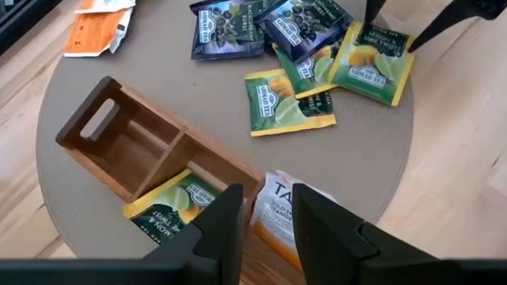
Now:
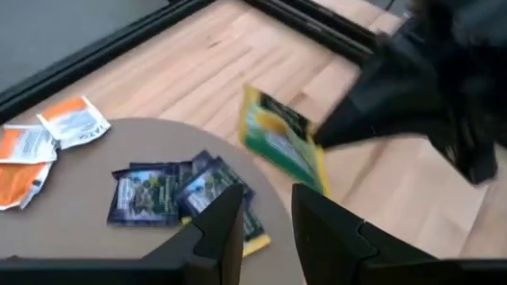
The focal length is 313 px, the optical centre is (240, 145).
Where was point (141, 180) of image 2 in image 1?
[221, 11]
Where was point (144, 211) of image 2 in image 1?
[227, 43]
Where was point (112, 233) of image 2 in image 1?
[196, 68]
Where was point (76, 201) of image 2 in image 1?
[160, 43]
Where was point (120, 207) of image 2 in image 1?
[202, 41]
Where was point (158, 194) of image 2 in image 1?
[241, 23]
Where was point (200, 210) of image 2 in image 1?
[287, 35]
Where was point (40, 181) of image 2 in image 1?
[124, 25]
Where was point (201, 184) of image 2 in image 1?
[289, 8]
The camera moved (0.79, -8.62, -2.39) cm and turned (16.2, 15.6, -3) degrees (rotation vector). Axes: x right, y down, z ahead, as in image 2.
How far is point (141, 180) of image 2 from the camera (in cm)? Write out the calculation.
Match in image 1: (221, 11)
Lens distortion: small
Without the rotation = (221, 11) rotated by (-16.2, -15.6, 3) degrees = (141, 100)
Shift in y = 100 − 180 = -80 px
Pixels from centre = 100 − 145 = -45 px
Depth = (focal length × move down − pixels from centre × move ahead) ÷ shift = (313 × (-8.62) − (-45) × (-2.39)) ÷ (-80) = (-2698.06 − 107.55) ÷ (-80) = -2805.61 ÷ (-80) = 35.1 cm
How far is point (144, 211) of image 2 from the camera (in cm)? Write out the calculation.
Match in image 1: (227, 43)
Lens distortion: small
Without the rotation = (227, 43) rotated by (-16.2, -15.6, 3) degrees = (144, 130)
Shift in y = 130 − 211 = -81 px
Pixels from centre = 130 − 145 = -15 px
Depth = (focal length × move down − pixels from centre × move ahead) ÷ shift = (313 × (-8.62) − (-15) × (-2.39)) ÷ (-81) = (-2698.06 − 35.85) ÷ (-81) = -2733.91 ÷ (-81) = 33.8 cm
